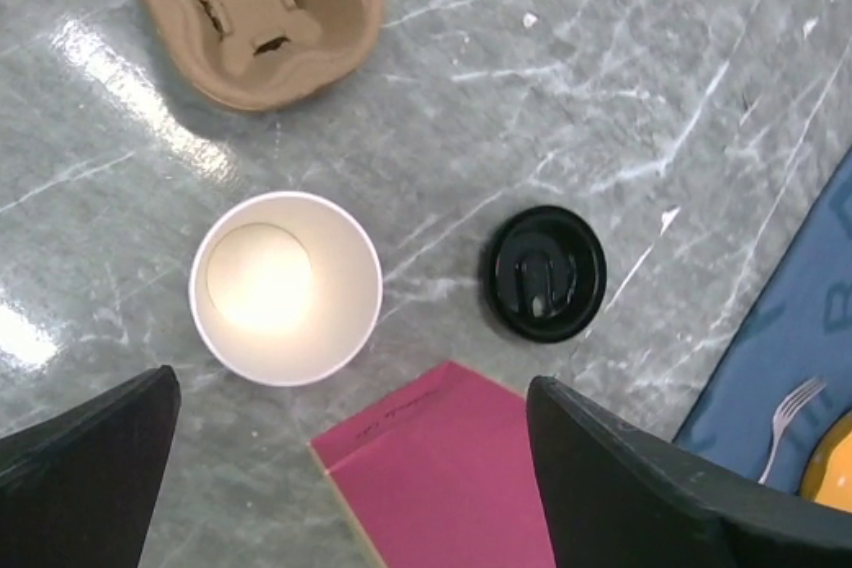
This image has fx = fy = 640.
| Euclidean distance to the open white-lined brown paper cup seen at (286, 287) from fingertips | 9.3 in |
